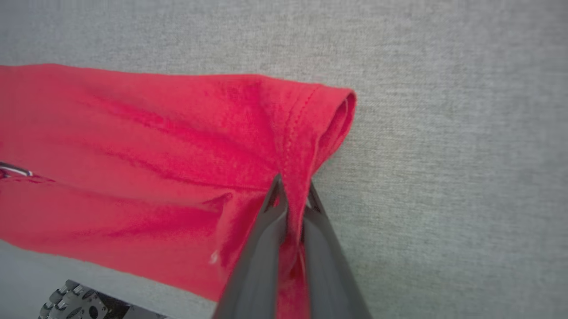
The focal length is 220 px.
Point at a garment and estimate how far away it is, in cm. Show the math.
Position in the image: (154, 151)
Opposite edges: (148, 278), (179, 76)
Size in pixels = sqrt((179 - 148)^2 + (278 - 76)^2) = 204 px
Physical size ≈ 12.5 cm
Distance = focal length * physical size / size in pixels = 220 * 12.5 / 204 = 13.5 cm
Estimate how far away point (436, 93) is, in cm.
10.2
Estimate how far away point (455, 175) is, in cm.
9.9
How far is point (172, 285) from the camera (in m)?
0.128
